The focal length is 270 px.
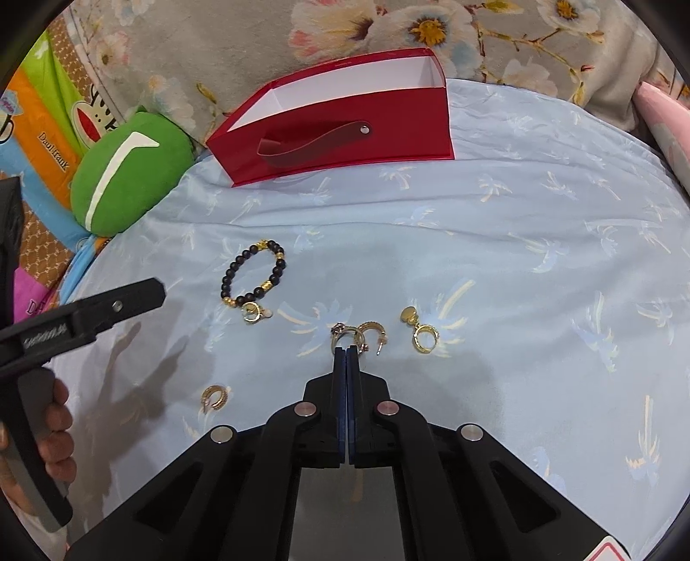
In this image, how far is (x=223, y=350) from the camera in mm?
169

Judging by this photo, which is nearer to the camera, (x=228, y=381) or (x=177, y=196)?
(x=228, y=381)

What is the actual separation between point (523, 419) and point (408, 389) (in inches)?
2.46

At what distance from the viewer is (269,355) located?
158 millimetres

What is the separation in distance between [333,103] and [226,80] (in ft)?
1.234

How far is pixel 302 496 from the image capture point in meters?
0.099

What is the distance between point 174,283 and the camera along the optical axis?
0.239 meters

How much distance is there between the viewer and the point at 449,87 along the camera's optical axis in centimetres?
36.0

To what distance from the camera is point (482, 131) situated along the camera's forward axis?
11.80 inches

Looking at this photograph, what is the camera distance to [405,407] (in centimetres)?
7.7

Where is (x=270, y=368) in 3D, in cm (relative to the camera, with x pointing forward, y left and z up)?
(15.2, 4.6, -4.7)

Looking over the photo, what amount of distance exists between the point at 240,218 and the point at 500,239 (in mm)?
263

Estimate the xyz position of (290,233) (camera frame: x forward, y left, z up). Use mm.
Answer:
(230, 50, 50)

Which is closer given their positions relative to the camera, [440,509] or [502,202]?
[440,509]

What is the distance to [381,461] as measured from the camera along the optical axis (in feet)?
0.211

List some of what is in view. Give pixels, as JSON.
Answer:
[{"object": "ring", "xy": [345, 335]}]

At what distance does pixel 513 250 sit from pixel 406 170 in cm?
15.5

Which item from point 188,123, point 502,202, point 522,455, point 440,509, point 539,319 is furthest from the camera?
point 188,123
